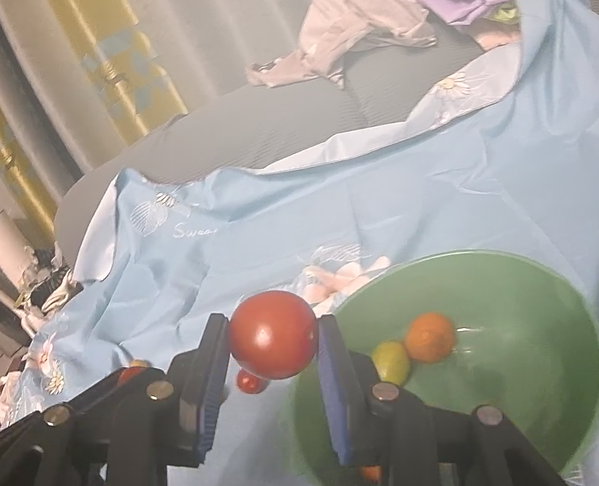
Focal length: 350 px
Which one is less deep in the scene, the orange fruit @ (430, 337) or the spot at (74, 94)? The orange fruit @ (430, 337).
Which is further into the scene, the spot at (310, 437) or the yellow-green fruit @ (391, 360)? The yellow-green fruit @ (391, 360).
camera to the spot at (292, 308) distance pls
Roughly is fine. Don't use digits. Eleven centimetres.
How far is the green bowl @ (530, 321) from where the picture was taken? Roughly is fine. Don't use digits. Twenty-two centimetres.
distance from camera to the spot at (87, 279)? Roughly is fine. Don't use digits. Seventy-two centimetres.
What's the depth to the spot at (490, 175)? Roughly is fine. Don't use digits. Forty-three centimetres.
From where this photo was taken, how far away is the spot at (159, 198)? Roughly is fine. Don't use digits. Sixty-five centimetres.
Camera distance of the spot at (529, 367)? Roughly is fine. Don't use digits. Twenty-two centimetres.
